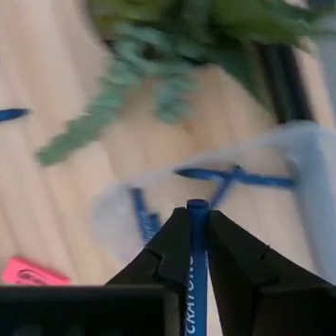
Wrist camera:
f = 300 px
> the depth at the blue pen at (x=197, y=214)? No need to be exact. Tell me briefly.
Roughly 99 millimetres from the viewpoint.
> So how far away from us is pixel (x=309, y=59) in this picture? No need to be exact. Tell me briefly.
224 millimetres.
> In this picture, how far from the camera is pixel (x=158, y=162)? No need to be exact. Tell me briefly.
Maybe 235 millimetres.
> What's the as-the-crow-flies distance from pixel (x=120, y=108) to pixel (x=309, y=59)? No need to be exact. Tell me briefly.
About 146 millimetres.
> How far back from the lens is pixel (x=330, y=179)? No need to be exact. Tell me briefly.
181 millimetres or so.
